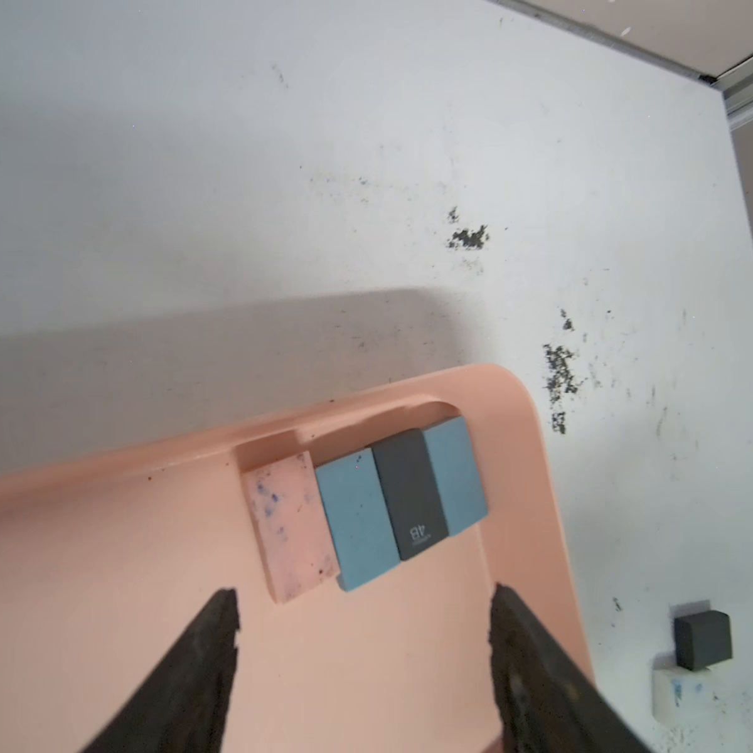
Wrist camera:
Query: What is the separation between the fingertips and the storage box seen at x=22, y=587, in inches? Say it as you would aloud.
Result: four inches
